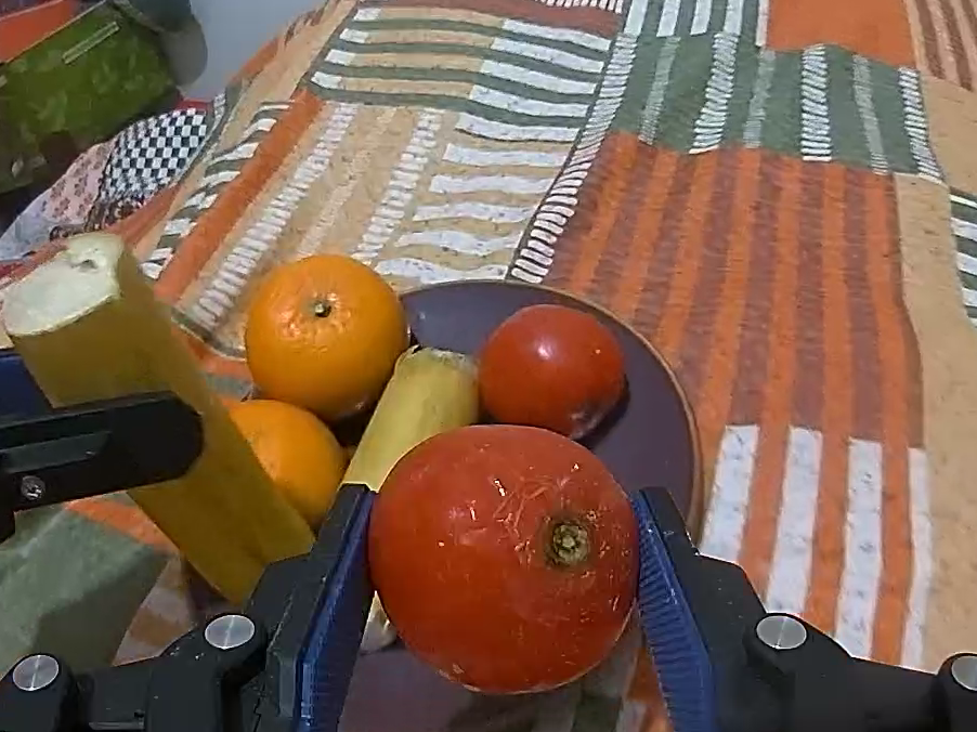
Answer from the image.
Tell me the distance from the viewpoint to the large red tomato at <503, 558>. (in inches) 3.6 inches
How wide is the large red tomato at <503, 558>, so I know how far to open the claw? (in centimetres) 4.3 centimetres
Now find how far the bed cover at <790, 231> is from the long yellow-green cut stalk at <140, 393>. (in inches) 11.5 inches
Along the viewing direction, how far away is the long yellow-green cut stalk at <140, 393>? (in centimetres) 12.0 centimetres
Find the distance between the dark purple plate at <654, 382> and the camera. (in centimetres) 23.7 centimetres
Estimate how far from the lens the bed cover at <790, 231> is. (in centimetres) 30.6 centimetres
